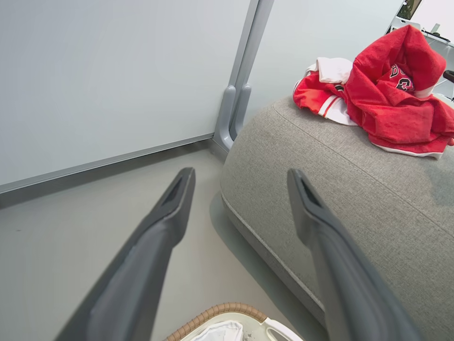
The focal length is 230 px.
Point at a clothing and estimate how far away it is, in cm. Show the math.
Pixel: (394, 103)
Endpoints: (357, 56), (407, 153)
Apparent size = √((407 − 357)² + (153 − 56)²) = 109 px
True size ≈ 15.8 cm
Distance from the camera = focal length × true size / apparent size = 230 × 15.8 / 109 = 33.3 cm
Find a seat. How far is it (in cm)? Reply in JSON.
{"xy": [380, 213], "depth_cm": 28.6}
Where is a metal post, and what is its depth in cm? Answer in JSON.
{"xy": [234, 95], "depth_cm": 70.7}
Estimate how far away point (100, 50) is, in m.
0.390
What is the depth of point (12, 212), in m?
0.445
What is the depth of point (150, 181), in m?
0.614
